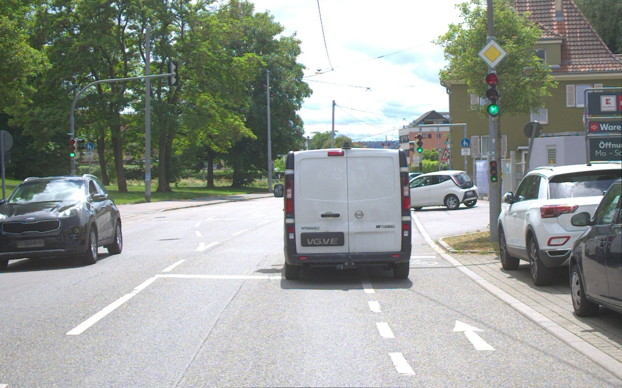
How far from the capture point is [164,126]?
7247cm

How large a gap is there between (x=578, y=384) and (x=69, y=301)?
7220 mm

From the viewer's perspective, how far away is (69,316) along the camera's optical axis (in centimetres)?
1203

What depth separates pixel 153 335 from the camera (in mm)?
10565

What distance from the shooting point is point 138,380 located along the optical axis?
329 inches

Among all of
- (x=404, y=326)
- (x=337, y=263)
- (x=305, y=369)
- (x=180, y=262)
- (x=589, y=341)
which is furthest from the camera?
(x=180, y=262)

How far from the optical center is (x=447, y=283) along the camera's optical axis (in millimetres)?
15948

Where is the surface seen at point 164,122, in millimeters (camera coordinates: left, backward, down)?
(9479, -72577, -4383)

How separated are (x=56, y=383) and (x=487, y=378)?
3.23 m

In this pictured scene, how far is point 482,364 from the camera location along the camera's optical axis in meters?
9.05

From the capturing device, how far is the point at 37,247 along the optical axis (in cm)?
1970

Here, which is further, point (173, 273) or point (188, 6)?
point (188, 6)

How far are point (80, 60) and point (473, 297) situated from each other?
5936 cm

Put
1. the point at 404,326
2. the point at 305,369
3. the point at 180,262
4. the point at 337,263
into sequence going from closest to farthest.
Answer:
the point at 305,369, the point at 404,326, the point at 337,263, the point at 180,262

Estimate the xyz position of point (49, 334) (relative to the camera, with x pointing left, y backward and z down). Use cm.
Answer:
(248, -1060, 138)

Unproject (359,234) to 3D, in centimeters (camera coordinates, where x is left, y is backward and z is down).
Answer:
(-71, -1549, 61)

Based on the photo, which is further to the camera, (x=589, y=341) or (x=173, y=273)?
(x=173, y=273)

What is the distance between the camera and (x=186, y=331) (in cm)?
1100

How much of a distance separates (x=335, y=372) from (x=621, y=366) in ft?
7.38

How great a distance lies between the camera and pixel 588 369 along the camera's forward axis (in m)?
8.87

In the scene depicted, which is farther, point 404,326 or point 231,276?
point 231,276

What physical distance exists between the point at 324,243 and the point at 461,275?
2580mm

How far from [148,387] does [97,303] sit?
548 centimetres
